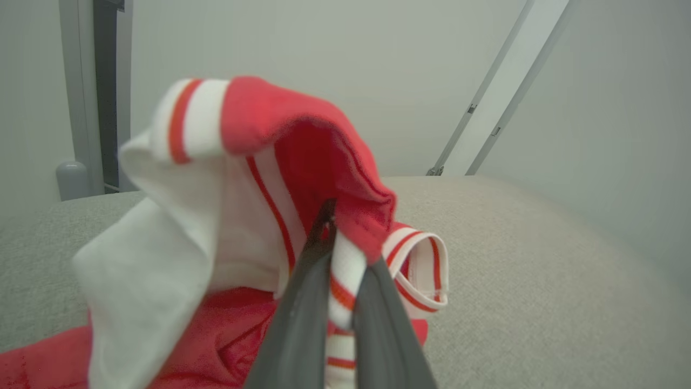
(1) What's the z-distance of the grey seat located at (513, 270) from the camera? No need to be exact.
Solution: 299 millimeters.
(2) Report the point-to-point distance between the spot at pixel (615, 344) and the grey seat located at (513, 270). No need to be exact.
Solution: 109 millimeters.
(3) Check if the spot at pixel (430, 57) is closer to camera than the spot at pixel (439, 337).
Solution: No.
(4) Compute the depth of the spot at pixel (514, 269) in camera coordinates. No need to be exact.
Solution: 301 millimeters.
(5) Where along the depth axis is the spot at pixel (422, 47), counting from the camera? No need to be exact.
Solution: 712 millimeters.
(6) Please estimate how far the spot at pixel (514, 269) lies from the spot at pixel (549, 219). No need to be exact.
Solution: 298 millimeters.
(7) From this vantage point, how far off is the spot at pixel (185, 34)? No need to be exact.
Solution: 394 millimeters.
